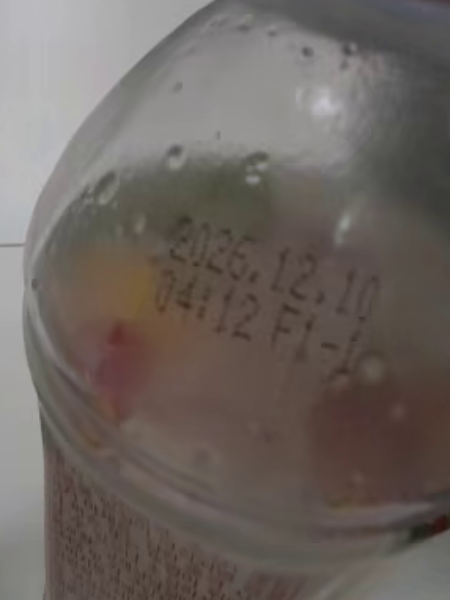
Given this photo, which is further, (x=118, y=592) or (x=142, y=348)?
(x=118, y=592)

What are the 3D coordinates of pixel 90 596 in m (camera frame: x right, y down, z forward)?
(-0.020, 0.044, 0.095)

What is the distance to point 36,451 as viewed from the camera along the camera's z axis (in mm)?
215

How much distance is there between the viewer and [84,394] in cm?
6.4

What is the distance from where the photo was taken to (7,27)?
0.43 meters

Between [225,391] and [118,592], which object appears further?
[118,592]

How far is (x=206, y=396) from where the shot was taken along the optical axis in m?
0.06

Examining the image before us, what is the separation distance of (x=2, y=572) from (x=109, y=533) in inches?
5.20

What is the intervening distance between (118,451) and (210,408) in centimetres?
1.2

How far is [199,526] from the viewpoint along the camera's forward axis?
0.219ft

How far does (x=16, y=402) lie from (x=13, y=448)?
0.73 inches

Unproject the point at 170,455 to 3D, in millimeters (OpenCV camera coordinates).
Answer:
(-5, 15, 62)

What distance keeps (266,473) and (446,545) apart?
7.29 inches

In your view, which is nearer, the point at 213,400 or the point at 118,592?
the point at 213,400

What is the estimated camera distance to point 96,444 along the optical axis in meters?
0.07

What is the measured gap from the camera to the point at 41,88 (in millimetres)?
382

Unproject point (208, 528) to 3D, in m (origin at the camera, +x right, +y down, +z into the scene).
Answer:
(-0.002, 0.024, 0.066)

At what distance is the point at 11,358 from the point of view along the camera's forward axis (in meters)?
0.24

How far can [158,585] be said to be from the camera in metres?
0.08

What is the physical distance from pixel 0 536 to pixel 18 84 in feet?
0.95
